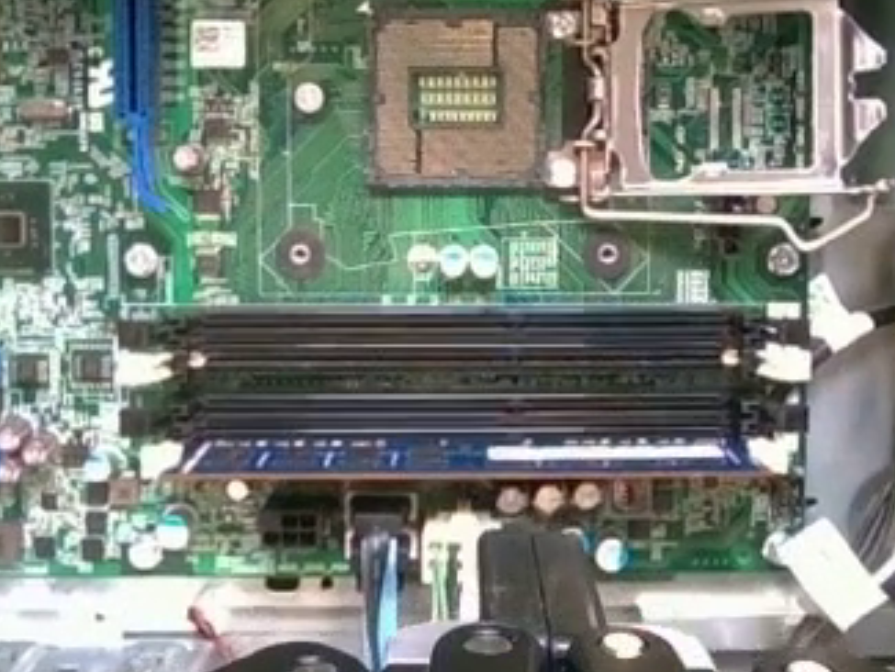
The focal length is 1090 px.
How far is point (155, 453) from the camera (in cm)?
25.2
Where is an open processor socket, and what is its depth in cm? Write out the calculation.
Position in the image: (466, 92)
Edges: (455, 17), (455, 185)
Size in the image = 185 - 17 = 168 px
Real size ≈ 4.1 cm
Depth = focal length * real size / size in the image = 1090 * 4.1 / 168 = 26.6 cm
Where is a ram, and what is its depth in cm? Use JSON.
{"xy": [455, 453], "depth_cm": 25.3}
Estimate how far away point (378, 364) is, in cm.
26.4
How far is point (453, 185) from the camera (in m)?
0.266
